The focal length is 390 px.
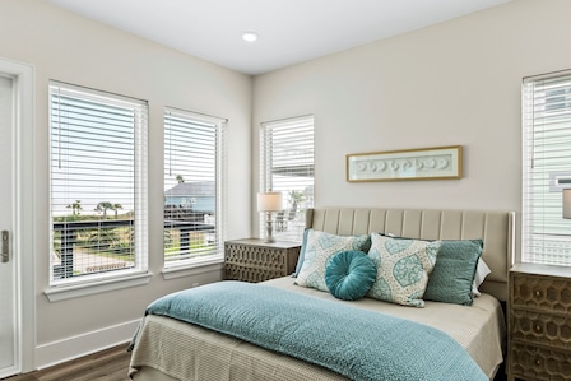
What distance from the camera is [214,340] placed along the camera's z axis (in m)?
1.97

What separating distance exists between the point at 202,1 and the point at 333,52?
144 cm

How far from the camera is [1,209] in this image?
287 cm

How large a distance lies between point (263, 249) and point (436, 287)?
5.91ft

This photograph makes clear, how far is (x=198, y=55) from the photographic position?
13.1 feet

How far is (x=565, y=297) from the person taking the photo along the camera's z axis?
2.22m

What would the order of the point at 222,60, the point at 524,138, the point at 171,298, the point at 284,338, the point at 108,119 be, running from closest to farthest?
the point at 284,338 < the point at 171,298 < the point at 524,138 < the point at 108,119 < the point at 222,60

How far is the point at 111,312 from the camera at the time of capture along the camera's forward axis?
3378mm

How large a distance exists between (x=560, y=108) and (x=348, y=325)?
2.27 m

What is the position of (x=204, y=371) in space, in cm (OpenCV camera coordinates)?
(-41, 92, 195)

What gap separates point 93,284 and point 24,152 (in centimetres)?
115

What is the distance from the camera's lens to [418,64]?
3.32 meters

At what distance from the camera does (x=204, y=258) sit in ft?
13.7

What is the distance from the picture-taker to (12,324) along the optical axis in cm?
289

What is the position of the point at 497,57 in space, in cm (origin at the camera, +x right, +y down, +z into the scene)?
(163, -101, 291)

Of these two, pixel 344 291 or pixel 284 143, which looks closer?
pixel 344 291

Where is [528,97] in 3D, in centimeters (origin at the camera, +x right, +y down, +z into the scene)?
(180, -69, 280)

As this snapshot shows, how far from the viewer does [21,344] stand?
9.41ft

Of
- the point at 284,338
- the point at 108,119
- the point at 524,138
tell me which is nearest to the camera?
the point at 284,338

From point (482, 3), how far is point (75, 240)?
12.0ft

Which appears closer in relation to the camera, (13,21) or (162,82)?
(13,21)

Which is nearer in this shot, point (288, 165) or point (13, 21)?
point (13, 21)

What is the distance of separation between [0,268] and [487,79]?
388 centimetres
